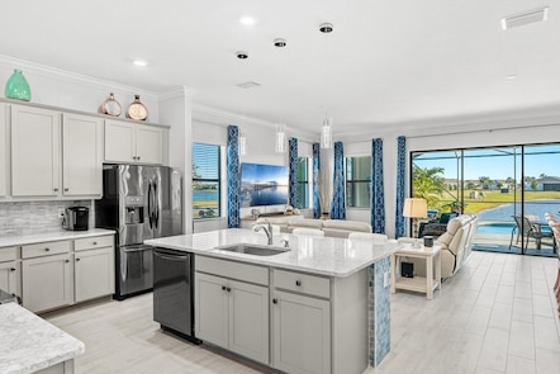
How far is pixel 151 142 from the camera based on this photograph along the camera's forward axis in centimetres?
500

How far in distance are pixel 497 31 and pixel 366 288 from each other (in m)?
2.55

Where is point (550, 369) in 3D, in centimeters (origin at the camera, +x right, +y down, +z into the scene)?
(210, 141, 253)

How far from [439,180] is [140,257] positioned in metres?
6.91

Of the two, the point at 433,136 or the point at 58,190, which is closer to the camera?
the point at 58,190

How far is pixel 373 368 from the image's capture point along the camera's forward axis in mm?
2628

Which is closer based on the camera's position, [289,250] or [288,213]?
[289,250]

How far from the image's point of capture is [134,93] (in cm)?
511

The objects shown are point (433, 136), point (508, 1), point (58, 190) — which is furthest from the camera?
point (433, 136)

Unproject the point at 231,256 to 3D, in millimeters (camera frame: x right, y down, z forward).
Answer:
(-367, 540, 2700)

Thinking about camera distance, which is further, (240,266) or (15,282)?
(15,282)

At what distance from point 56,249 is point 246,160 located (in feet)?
12.8

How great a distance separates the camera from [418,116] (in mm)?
6680

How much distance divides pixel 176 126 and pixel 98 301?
8.23 ft

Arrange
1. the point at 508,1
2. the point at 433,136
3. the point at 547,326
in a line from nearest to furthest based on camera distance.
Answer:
the point at 508,1 < the point at 547,326 < the point at 433,136

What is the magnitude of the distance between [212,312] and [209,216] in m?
3.67

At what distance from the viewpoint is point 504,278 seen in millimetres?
5125

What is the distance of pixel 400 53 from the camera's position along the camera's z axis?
3.57 meters

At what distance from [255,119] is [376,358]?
541 centimetres

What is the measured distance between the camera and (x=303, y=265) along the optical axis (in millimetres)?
2301

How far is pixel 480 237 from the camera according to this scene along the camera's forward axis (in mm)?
9533

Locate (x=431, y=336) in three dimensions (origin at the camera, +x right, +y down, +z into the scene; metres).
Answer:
(1.44, 1.42, 3.17)

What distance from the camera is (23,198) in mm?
3868
